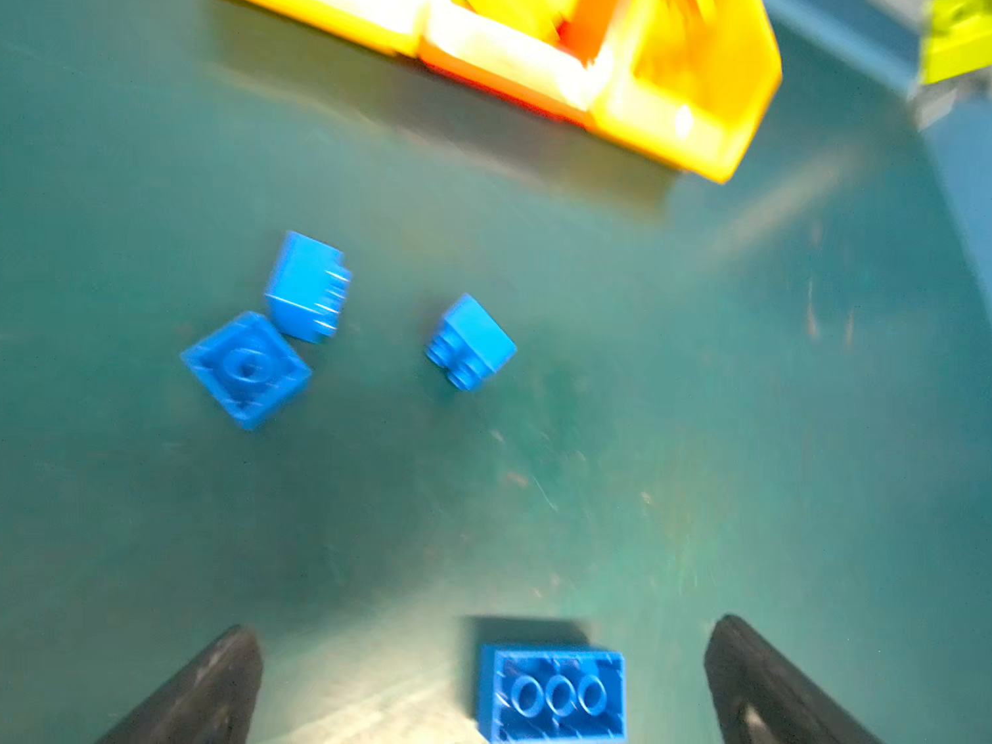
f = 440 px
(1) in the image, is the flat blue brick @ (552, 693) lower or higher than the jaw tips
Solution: The flat blue brick @ (552, 693) is lower in the image.
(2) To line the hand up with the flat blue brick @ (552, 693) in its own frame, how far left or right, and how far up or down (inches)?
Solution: To line the gripper up with the flat blue brick @ (552, 693) in its own frame, it should move 1.3 in right and 4.4 in down.
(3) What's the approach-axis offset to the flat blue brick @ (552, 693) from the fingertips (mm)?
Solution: I'd say 54 mm.
